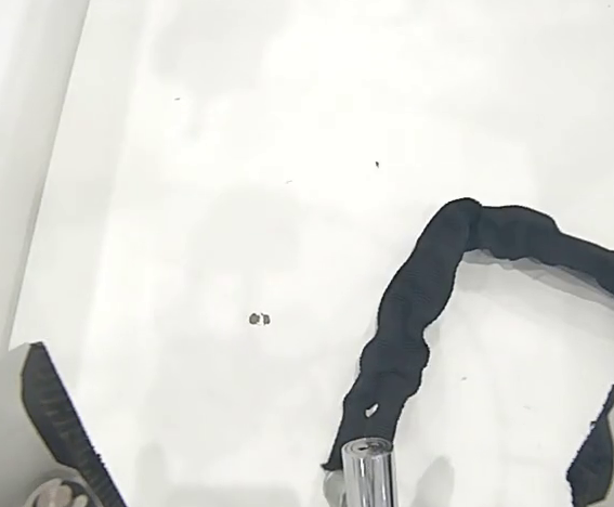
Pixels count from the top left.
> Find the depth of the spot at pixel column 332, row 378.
approximately 22.6 cm
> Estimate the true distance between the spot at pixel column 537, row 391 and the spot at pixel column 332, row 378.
approximately 9.5 cm
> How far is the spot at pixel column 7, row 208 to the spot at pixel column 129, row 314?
approximately 7.1 cm
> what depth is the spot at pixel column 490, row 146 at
approximately 29.2 cm
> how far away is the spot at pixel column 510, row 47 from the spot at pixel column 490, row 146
approximately 7.8 cm
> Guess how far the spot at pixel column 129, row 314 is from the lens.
approximately 24.0 cm
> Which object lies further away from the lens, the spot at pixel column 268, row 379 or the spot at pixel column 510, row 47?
the spot at pixel column 510, row 47
